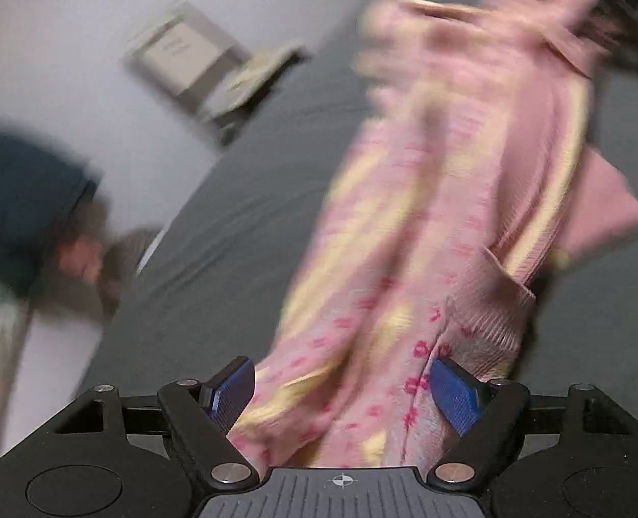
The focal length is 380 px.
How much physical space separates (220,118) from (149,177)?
0.430 m

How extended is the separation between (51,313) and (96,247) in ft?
0.988

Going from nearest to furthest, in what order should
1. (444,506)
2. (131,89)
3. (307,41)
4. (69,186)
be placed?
(444,506), (69,186), (131,89), (307,41)

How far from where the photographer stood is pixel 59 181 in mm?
1109

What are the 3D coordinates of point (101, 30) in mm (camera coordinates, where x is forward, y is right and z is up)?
(1303, -999, 1036)

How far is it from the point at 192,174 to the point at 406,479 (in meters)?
1.820

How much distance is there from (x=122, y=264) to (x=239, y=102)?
858 mm

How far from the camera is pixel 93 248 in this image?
124.5 cm

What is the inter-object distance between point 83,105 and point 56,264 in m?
0.724

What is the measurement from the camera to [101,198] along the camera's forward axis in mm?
1495

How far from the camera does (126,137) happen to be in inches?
59.26

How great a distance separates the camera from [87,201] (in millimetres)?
1194

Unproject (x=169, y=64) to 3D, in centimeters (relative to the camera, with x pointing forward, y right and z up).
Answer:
(147.6, -68.2, 87.5)

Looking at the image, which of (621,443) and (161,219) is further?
(161,219)

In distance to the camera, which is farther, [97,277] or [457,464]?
[97,277]

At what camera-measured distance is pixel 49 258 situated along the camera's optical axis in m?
1.096

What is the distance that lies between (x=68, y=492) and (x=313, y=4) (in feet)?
7.571

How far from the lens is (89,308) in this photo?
1438 millimetres

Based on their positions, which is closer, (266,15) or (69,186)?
(69,186)

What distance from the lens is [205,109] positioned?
1.627m

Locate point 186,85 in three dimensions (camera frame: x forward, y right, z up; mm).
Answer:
(1537, -608, 781)

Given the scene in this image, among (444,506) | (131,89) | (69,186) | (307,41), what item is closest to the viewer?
(444,506)

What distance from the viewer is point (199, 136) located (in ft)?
5.557
